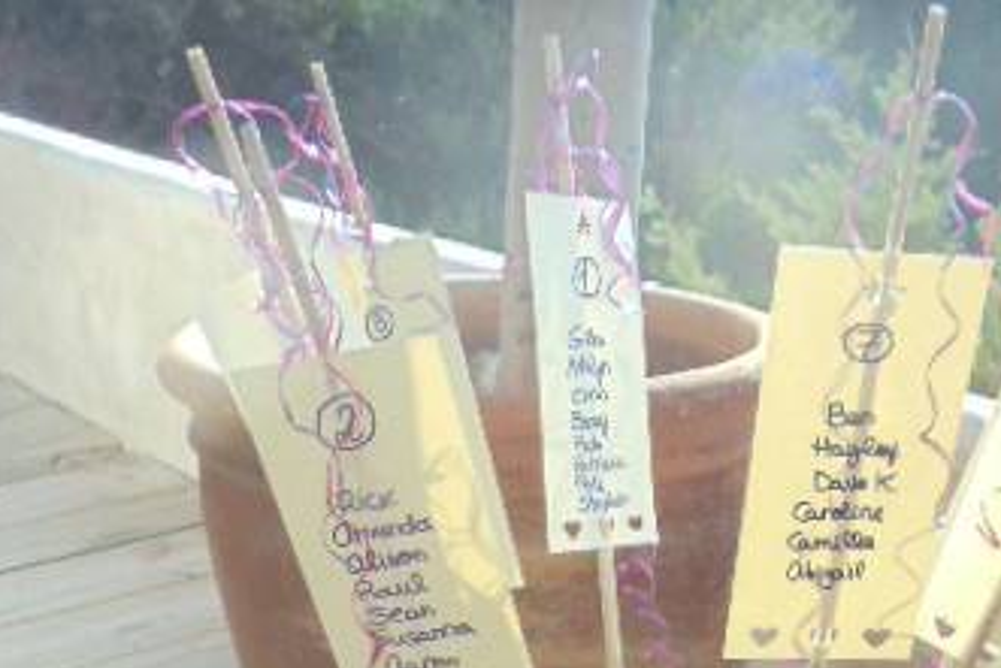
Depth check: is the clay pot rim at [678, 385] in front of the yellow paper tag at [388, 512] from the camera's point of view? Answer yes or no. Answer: No.
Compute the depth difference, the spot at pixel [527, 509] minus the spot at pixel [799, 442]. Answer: The spot at pixel [527, 509] sits deeper in the scene than the spot at pixel [799, 442], by 20 centimeters.
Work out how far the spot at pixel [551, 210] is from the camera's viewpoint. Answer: From the viewpoint of this photo, the spot at pixel [551, 210] is 126 centimeters away.
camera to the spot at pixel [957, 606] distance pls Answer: The picture puts the spot at pixel [957, 606] at a depth of 129 centimeters.
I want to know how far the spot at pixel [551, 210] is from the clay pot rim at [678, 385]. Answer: The estimated distance from the clay pot rim at [678, 385] to the spot at pixel [551, 210] is 24 centimeters.
